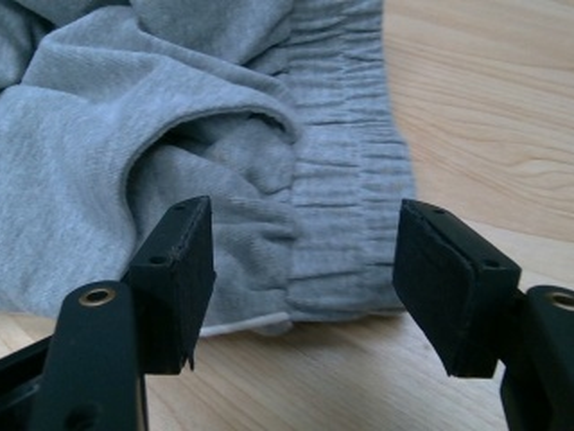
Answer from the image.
What's the range from the camera to the spot at pixel (42, 334)?
[A] 174 mm
[B] 82 mm
[C] 56 mm
[D] 119 mm
D
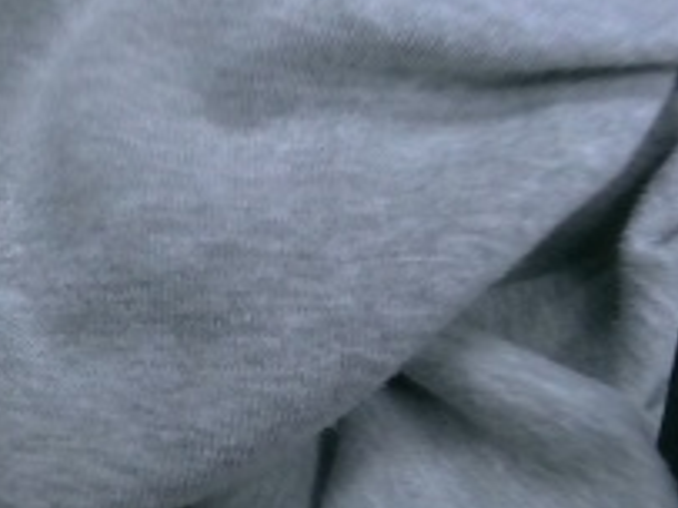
What's the range from the camera to the spot at pixel (111, 302)?
[A] 80 mm
[B] 141 mm
A
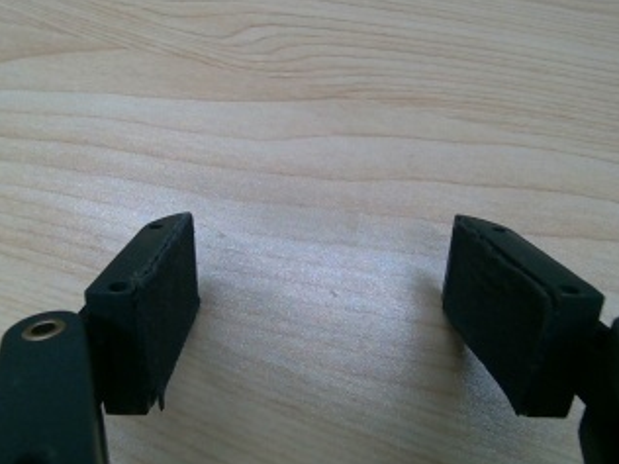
What's the range from the camera to the spot at pixel (288, 341)?
[A] 35 mm
[B] 110 mm
[C] 62 mm
B
